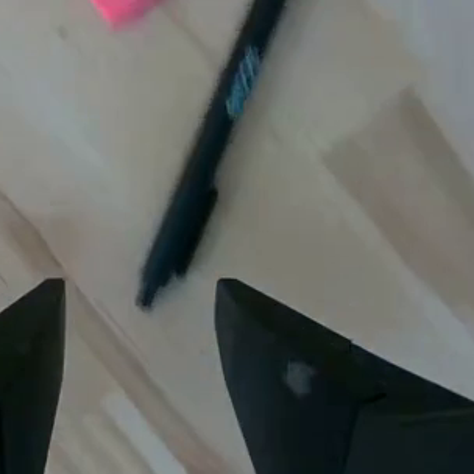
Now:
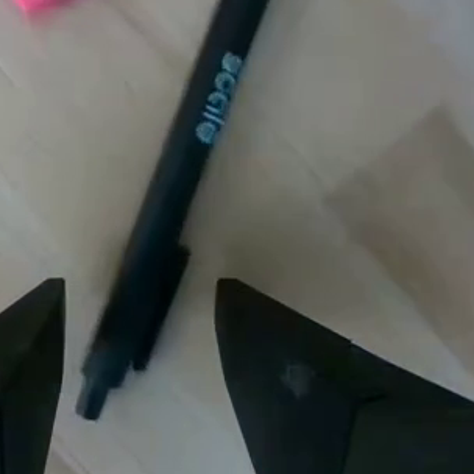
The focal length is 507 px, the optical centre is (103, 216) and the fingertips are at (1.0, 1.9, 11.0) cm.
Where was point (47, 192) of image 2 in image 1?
[118, 150]
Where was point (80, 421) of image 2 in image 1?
[136, 313]
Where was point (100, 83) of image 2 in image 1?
[159, 74]
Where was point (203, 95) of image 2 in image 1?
[231, 76]
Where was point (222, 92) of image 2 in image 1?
[243, 72]
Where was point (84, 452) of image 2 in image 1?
[139, 338]
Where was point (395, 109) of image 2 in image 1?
[375, 91]
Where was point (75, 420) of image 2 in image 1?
[133, 311]
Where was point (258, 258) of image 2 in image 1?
[270, 202]
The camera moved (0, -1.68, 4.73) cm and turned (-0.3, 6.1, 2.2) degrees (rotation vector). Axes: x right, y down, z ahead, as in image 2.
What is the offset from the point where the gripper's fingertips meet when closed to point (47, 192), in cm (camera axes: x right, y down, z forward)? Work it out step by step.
Match in image 1: (118, 150)
Lens distortion: small
Corrected for the turn = (118, 150) rotated by (0.3, -6.1, -2.2) degrees = (61, 148)
Shift in y = 148 - 192 = -44 px
Pixels from centre = 148 - 216 = -68 px
Depth = (focal length × move down - pixels from centre × move ahead) / shift = (507 × (-1.68) - (-68) × 4.73) / (-44) = (-851.76 - (-321.64)) / (-44) = -530.12 / (-44) = 12.0 cm
Right of the camera = (x - centre x) × depth / focal length = (47 - 103) × 12.0 / 507 = -1.3 cm
Down from the camera = (y - centre y) × depth / focal length = (192 - 216) × 12.0 / 507 = -0.6 cm
Offset = (right, down, depth) - fingertips = (-1.3, -0.6, 12.0) - (1.0, 1.9, 11.0) = (-2.3, -2.5, 1.0) cm
Would closing now pinch that exact spot? no
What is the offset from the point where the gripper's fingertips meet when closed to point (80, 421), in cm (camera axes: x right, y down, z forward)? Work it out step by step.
Match in image 1: (136, 313)
Lens distortion: small
Corrected for the turn = (136, 313) rotated by (0.3, -6.1, -2.2) degrees = (86, 310)
Shift in y = 310 - 421 = -111 px
Pixels from centre = 310 - 216 = 94 px
Depth = (focal length × move down - pixels from centre × move ahead) / shift = (507 × (-1.68) - 94 × 4.73) / (-111) = (-851.76 - 444.62) / (-111) = -1296.38 / (-111) = 11.7 cm
Right of the camera = (x - centre x) × depth / focal length = (80 - 103) × 11.7 / 507 = -0.5 cm
Down from the camera = (y - centre y) × depth / focal length = (421 - 216) × 11.7 / 507 = 4.7 cm
Offset = (right, down, depth) - fingertips = (-0.5, 4.7, 11.7) - (1.0, 1.9, 11.0) = (-1.5, 2.8, 0.7) cm
Would closing now pinch that exact spot? no
